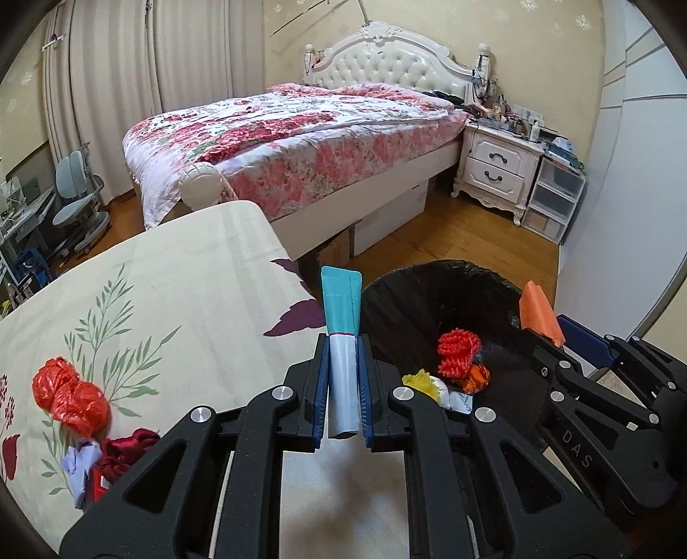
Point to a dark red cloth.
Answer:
[128,445]

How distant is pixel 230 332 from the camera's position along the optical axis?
0.572ft

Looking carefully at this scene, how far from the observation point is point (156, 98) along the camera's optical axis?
162.1cm

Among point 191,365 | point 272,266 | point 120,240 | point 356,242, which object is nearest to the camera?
point 191,365

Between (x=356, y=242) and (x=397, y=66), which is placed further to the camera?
(x=397, y=66)

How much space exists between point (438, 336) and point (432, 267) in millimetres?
94

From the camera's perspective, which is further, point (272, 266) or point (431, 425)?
point (272, 266)

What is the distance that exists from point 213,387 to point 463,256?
130.7 centimetres

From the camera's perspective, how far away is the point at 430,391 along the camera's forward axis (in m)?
0.257

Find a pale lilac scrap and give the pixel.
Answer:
[79, 462]

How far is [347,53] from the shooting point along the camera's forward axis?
1841 millimetres

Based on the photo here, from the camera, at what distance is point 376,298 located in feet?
0.995

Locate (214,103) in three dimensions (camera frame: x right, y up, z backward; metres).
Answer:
(-1.037, 1.379, -1.585)

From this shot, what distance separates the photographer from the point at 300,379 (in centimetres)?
8.5

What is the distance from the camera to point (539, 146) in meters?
1.152

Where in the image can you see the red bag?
(71, 397)

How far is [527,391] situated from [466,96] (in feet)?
6.777

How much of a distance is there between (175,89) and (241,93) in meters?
0.803

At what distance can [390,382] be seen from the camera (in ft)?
0.281

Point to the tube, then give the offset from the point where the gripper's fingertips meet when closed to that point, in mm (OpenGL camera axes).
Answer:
(341,339), offset (-1, 8, 16)

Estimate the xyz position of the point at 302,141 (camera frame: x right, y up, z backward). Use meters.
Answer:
(-0.113, 0.361, -0.634)
